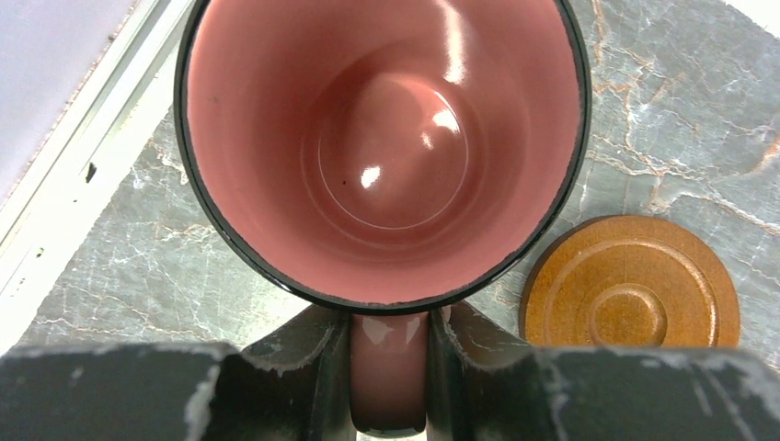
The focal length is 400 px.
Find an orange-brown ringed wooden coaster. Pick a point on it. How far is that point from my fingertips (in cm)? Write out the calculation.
Where the fingertips would meet: pixel (391, 271), depth: about 14.9 cm
Orange-brown ringed wooden coaster: pixel (629, 287), depth: about 20.2 cm
Forward = object depth - fingertip depth = 20.2 - 14.9 = 5.3 cm
Right of the fingertips: about 12.1 cm
Down from the fingertips: about 1.5 cm
Total distance = sqrt(forward^2 + right^2 + down^2) = sqrt(5.3^2 + 12.1^2 + 1.5^2) = 13.3 cm
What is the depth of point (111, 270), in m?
0.210
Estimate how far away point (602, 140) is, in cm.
20.8
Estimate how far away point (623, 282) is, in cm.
20.1
